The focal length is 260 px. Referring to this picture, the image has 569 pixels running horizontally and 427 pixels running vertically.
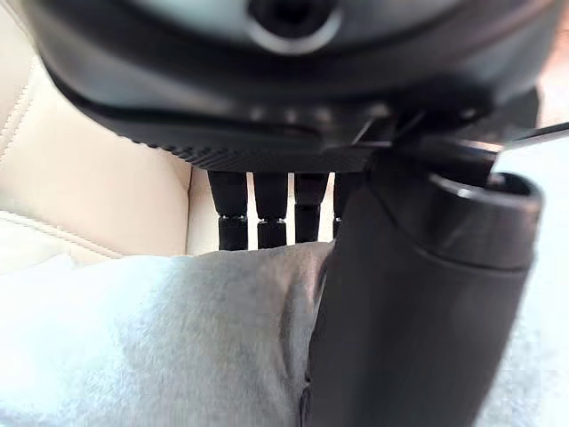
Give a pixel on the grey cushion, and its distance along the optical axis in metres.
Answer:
[160,348], 0.082 metres

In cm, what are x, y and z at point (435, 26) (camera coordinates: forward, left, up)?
(3.7, -1.9, 2.8)

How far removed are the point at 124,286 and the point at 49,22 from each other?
0.087 meters

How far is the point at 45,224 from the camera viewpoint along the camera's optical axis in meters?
0.263

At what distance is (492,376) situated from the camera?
5.5 centimetres

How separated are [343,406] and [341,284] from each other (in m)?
0.028

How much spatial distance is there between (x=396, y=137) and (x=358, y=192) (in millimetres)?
14

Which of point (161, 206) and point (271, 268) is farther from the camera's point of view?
point (161, 206)

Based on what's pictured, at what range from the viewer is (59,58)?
0.045 metres

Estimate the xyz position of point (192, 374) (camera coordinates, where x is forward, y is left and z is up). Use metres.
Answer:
(0.078, 0.030, -0.043)

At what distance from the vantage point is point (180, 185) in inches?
18.86

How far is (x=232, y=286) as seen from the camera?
3.62 inches

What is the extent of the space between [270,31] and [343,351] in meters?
0.063

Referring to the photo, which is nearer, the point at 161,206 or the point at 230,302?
the point at 230,302

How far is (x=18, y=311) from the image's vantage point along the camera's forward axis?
9.0 cm

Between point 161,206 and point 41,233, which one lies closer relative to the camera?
point 41,233

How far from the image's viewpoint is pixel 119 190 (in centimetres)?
34.7

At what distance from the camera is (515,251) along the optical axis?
4.5cm
